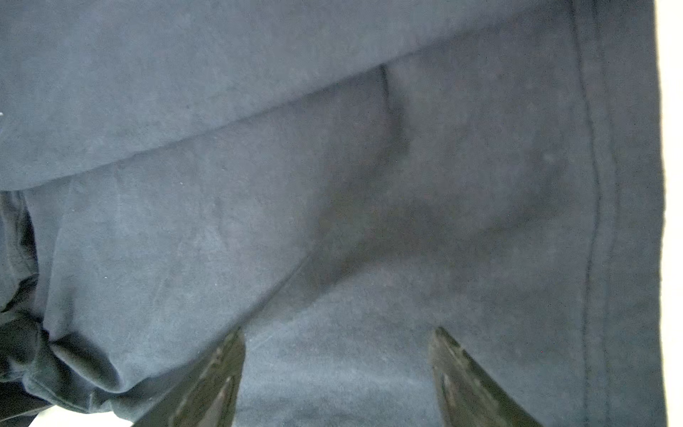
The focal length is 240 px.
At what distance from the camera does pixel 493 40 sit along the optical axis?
9.9 centimetres

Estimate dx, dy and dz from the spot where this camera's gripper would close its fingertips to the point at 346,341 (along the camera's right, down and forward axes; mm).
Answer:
(6, 19, 42)

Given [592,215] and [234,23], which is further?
[234,23]

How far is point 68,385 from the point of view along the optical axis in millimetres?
219

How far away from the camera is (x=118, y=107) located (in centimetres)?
16.1

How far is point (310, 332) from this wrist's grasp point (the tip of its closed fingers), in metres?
0.053

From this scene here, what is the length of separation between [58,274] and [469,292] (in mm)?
314

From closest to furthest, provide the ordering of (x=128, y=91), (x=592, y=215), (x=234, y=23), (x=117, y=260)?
1. (x=592, y=215)
2. (x=234, y=23)
3. (x=128, y=91)
4. (x=117, y=260)

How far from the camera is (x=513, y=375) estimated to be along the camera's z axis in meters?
0.113

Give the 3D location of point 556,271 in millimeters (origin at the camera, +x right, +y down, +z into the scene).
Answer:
(94, 24, 103)

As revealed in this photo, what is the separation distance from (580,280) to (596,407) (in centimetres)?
5.4

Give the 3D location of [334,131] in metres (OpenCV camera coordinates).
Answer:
(-0.002, -0.038, 0.123)

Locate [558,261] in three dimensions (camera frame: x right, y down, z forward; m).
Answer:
(0.094, 0.020, 0.102)

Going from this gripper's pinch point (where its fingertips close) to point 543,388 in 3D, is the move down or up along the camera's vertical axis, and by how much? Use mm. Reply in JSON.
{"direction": "down", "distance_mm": 26}

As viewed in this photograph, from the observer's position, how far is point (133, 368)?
18.6 centimetres

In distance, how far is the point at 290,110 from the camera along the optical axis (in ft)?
0.417

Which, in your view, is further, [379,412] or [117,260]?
[117,260]

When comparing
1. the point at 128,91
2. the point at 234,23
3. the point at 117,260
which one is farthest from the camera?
the point at 117,260

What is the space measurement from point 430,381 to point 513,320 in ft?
0.165

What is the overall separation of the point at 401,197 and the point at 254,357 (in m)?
0.133

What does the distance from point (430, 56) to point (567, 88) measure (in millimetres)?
54

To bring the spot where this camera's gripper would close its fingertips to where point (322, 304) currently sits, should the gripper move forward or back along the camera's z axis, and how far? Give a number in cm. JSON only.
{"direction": "forward", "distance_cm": 4.3}

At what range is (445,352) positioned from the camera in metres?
0.082

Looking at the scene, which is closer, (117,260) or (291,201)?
(291,201)

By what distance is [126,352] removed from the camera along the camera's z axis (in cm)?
18.7

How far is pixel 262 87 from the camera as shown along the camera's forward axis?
13.0cm

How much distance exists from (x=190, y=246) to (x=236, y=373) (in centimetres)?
9.9
